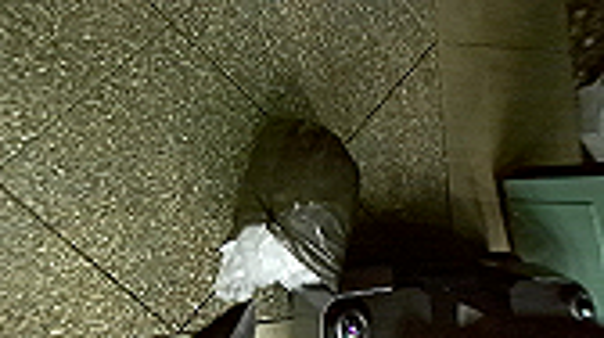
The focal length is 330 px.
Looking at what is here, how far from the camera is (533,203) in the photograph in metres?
0.93

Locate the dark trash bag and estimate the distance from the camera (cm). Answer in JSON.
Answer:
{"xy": [296, 170], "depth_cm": 61.7}

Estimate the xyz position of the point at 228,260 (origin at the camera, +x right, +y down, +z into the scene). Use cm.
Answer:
(-14.5, 18.2, 64.4)

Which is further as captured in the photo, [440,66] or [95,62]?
[440,66]

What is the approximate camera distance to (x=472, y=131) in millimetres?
1064

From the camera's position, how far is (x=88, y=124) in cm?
80.9

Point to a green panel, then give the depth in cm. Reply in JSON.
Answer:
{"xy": [555, 217], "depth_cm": 86.7}

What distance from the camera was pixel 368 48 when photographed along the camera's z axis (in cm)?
101.4

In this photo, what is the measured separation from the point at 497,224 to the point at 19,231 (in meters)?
1.31

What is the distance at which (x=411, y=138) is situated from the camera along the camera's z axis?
1008 mm

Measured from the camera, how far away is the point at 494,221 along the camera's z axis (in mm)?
1040

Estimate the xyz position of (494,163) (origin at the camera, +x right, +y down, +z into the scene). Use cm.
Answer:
(63.3, -1.7, 106.8)

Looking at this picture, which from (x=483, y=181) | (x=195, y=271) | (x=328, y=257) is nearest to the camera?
(x=328, y=257)

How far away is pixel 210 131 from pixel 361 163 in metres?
0.44

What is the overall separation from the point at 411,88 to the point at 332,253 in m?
0.68

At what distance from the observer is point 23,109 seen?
783 millimetres

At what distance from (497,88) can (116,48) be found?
3.877 feet

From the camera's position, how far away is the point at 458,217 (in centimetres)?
101.2
